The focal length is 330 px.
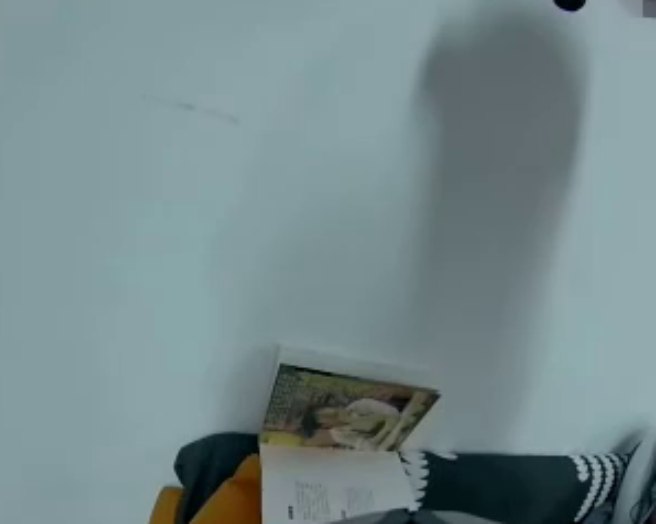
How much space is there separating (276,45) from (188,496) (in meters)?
0.517

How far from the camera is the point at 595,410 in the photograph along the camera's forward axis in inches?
19.68

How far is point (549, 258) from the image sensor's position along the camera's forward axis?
0.391 metres

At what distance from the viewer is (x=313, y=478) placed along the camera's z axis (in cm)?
36.0

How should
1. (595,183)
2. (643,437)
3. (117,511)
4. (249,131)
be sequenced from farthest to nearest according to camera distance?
(643,437) → (117,511) → (595,183) → (249,131)

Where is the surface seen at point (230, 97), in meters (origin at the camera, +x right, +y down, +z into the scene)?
(-0.093, -0.153, 0.313)

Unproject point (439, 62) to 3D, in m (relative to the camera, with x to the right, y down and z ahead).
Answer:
(0.102, -0.210, 0.319)

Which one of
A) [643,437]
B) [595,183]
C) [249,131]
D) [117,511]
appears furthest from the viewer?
[643,437]

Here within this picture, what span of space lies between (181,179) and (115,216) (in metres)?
0.077

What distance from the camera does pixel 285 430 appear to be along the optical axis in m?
0.396

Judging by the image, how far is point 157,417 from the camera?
38.8 centimetres

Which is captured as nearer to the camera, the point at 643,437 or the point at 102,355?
the point at 102,355

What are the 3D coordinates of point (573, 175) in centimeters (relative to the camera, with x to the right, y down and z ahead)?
(30.6, -13.0, 36.3)

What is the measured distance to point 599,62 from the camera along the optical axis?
325 millimetres

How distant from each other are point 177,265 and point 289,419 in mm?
222

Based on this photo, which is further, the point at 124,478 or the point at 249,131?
the point at 124,478

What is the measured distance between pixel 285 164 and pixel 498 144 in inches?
9.11

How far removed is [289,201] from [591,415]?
706 mm

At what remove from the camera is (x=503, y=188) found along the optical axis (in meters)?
0.360

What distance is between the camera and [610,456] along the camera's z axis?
1.800 feet

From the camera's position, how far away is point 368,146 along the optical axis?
337 millimetres

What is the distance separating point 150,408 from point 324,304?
0.845 feet

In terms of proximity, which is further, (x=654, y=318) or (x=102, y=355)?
(x=654, y=318)
